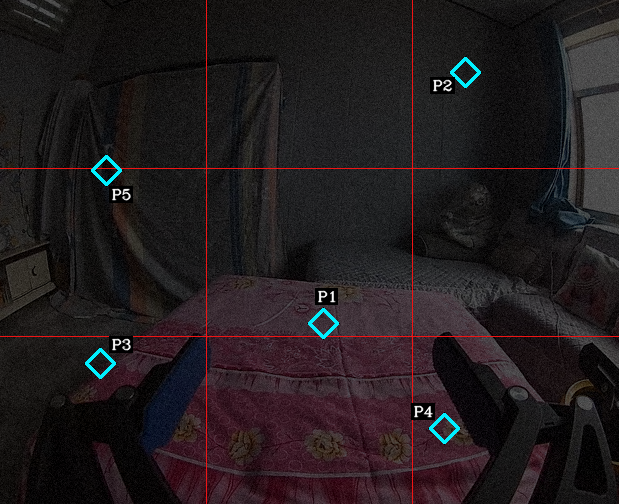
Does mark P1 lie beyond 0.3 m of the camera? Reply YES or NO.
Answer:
YES
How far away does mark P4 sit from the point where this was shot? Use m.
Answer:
Estimated at 0.26 m.
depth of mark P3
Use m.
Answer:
About 1.04 m from the camera.
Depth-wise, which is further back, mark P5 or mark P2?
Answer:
Mark P2 sits farther back.
